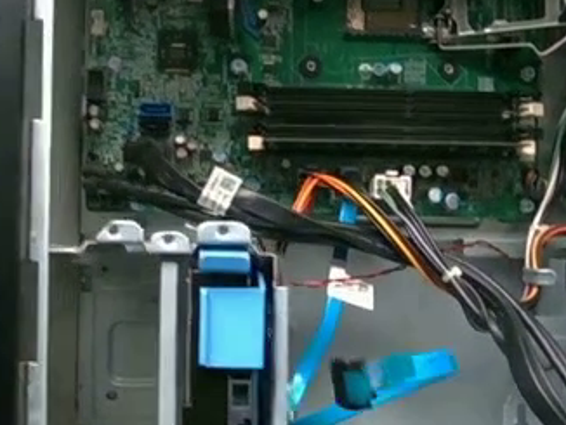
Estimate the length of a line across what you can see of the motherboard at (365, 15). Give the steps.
True span ≈ 24.6 cm
Opposite edges: (90, 9), (563, 21)
Span in pixels = √((563 - 90)² + (21 - 9)²) = 473 px
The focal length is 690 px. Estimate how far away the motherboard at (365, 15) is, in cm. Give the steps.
Depth = focal length × true span / span in pixels = 690 × 24.6 / 473 = 35.9 cm
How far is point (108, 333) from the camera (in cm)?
37.9
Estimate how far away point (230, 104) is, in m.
0.369
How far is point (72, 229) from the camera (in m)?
0.354
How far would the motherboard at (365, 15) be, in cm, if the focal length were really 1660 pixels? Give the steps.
Depth = focal length × true span / span in pixels = 1660 × 24.6 / 473 = 86.3 cm
